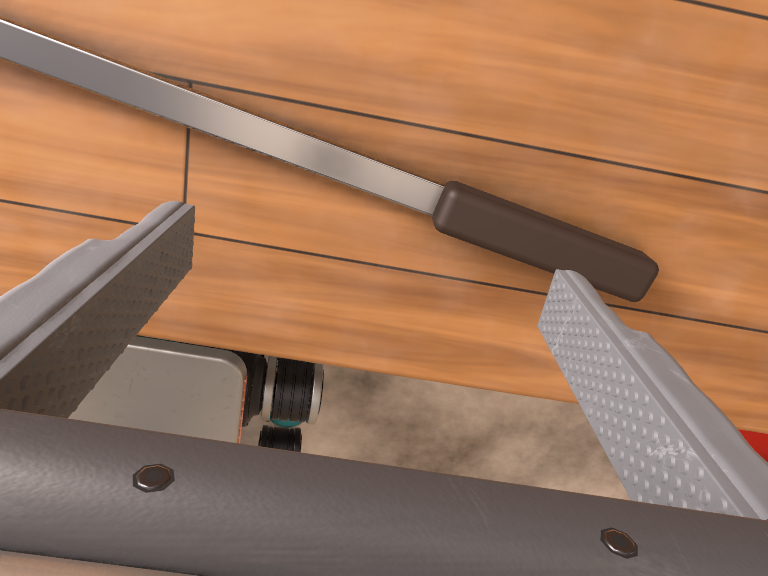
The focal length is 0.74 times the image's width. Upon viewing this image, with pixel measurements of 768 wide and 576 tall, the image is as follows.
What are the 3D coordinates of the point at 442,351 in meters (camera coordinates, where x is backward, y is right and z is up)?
(-0.482, 0.049, -0.053)

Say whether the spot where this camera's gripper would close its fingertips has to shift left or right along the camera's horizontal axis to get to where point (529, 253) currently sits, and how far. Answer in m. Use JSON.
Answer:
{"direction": "right", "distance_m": 0.107}

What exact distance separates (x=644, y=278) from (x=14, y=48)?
45.6 cm

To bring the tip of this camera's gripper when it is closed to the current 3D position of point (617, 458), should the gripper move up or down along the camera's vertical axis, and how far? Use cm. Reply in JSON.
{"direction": "down", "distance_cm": 5.0}

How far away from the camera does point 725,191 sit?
1.408 feet

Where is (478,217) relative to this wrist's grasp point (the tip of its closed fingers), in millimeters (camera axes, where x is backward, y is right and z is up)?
(-191, 69, 42)

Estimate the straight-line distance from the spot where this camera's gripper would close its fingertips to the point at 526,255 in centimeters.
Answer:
22.9

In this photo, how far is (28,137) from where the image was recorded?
410mm

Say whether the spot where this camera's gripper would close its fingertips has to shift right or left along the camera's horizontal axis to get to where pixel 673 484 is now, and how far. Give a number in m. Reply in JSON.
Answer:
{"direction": "right", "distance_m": 0.064}

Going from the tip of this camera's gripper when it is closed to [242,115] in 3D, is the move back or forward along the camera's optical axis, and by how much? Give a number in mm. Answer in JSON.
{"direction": "forward", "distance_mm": 183}

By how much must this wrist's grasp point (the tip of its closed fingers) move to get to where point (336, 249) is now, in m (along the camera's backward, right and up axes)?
(-0.237, -0.033, 0.023)

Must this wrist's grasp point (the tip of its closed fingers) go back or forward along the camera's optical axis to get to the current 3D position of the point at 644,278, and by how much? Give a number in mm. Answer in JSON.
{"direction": "forward", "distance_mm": 210}

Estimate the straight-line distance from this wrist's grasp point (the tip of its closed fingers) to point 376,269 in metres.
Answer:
0.244

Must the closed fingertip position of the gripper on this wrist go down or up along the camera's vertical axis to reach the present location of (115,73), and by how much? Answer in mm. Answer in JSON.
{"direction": "up", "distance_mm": 134}

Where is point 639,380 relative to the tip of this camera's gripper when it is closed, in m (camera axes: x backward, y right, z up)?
(0.067, 0.066, -0.030)

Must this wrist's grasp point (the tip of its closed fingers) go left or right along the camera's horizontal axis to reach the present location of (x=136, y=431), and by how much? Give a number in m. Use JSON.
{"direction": "left", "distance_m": 0.029}

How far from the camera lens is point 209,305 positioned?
18.24 inches

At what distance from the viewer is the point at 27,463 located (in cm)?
6.7
